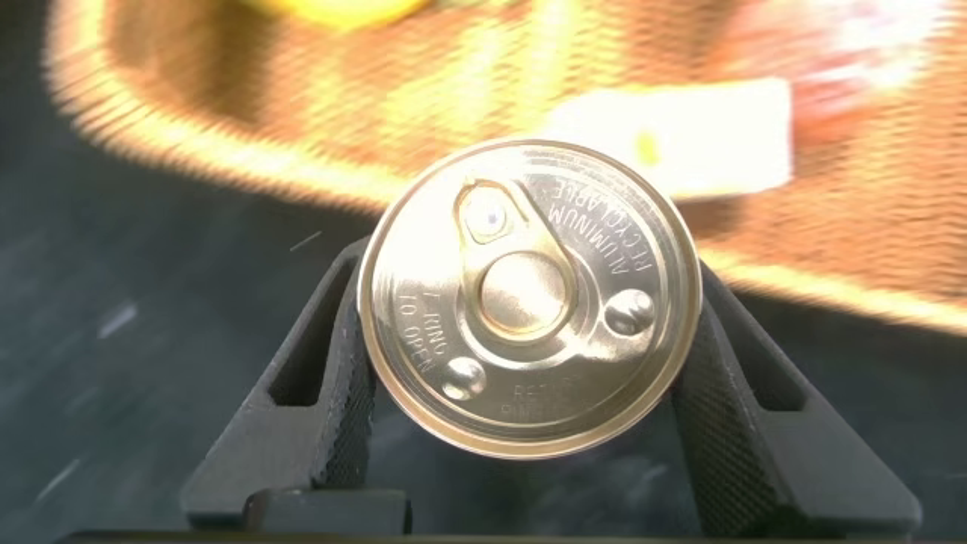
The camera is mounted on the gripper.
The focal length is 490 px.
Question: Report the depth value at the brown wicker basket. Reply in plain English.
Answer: Approximately 197 millimeters.

